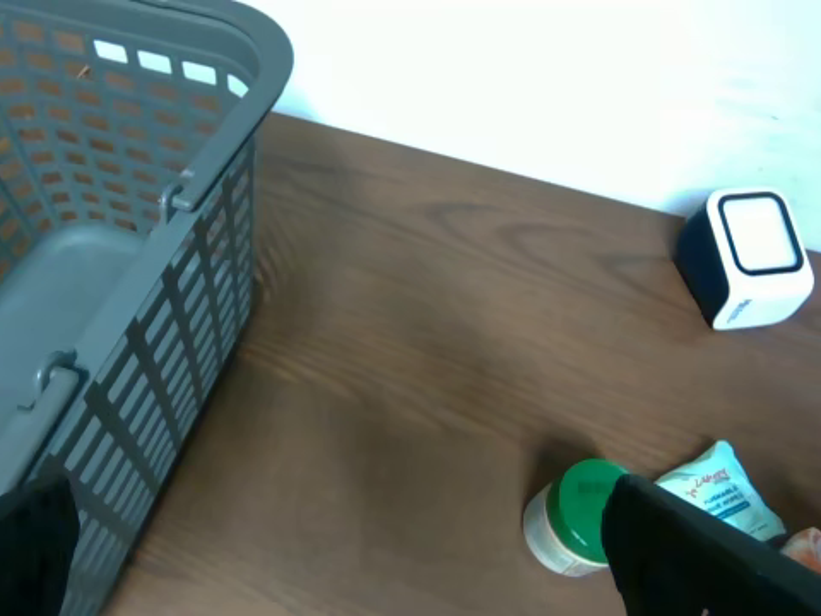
Horizontal alignment with the large grey plastic basket at (x=212, y=52) requires moving which way, left or right?
Answer: left
What is the remaining forward travel for the fingers to reach the large grey plastic basket at (x=212, y=52)? No need to be exact.
Answer: 32 centimetres
wrist camera: gripper needs up or down to point at the large grey plastic basket at (x=212, y=52)?
Answer: up
